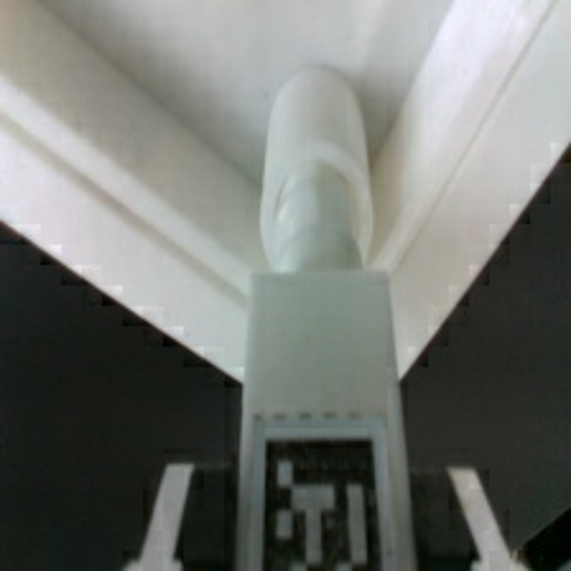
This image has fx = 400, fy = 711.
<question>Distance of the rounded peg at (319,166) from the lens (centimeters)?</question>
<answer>About 9.9 centimeters.</answer>
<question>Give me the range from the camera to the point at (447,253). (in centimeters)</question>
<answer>About 12.0 centimeters.</answer>
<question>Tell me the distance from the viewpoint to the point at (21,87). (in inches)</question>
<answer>About 4.3 inches.</answer>
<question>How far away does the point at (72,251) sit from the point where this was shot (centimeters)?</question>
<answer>About 12.7 centimeters.</answer>
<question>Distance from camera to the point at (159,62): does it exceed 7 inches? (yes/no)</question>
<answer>No.</answer>
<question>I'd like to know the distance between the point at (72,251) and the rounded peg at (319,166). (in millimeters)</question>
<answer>About 81 millimeters.</answer>
